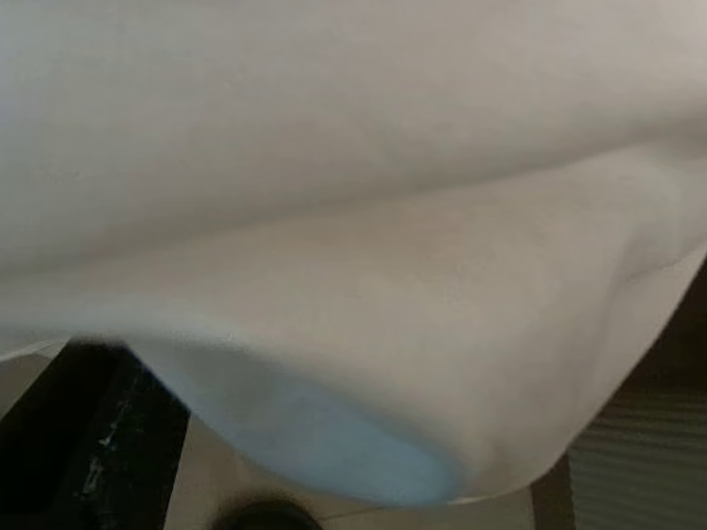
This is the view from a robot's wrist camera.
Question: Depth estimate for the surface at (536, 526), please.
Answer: About 0.817 m

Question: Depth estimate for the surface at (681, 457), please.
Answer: About 0.576 m

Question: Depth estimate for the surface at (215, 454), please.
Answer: About 0.750 m

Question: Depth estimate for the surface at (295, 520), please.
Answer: About 0.745 m

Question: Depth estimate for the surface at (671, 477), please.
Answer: About 0.588 m

